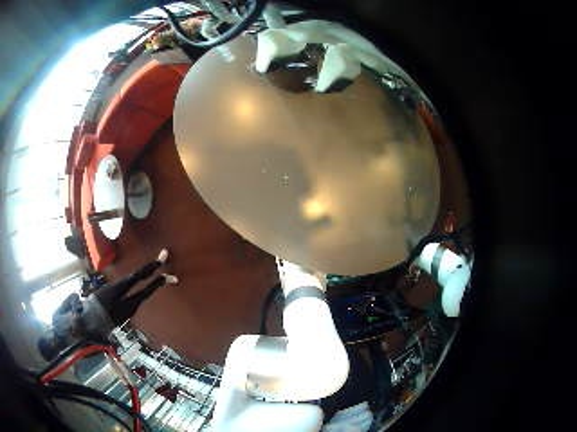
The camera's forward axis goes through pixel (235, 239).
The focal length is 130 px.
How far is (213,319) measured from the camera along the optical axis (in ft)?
5.060

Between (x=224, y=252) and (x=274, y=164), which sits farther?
(x=224, y=252)

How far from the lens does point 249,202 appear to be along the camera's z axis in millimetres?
292

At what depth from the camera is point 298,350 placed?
12.9 centimetres

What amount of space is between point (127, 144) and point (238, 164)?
1.688 meters

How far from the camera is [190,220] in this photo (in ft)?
4.161

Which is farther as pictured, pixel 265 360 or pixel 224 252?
pixel 224 252

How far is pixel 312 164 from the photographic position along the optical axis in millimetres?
227

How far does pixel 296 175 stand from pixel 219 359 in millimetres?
2770

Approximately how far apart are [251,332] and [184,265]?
3.670 feet

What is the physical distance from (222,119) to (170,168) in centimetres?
121.6

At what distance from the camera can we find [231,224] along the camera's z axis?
31.9cm

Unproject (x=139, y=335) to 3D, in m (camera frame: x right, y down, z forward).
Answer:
(-2.806, 2.857, 2.901)

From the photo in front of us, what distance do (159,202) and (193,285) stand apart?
1014mm

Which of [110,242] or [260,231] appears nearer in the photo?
[260,231]

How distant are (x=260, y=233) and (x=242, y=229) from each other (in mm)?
43

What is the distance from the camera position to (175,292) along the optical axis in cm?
163.4

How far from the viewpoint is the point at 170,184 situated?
1.241m

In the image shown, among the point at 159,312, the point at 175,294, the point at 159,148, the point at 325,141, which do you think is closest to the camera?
the point at 325,141

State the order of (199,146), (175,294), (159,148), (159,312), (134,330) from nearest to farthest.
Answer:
(199,146) → (159,148) → (175,294) → (159,312) → (134,330)

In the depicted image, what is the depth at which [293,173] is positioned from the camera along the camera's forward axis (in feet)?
0.807

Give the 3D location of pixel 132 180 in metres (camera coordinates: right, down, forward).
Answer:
(-1.280, -0.743, 1.353)

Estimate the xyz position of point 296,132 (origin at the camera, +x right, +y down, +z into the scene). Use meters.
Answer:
(0.129, -0.225, 0.217)
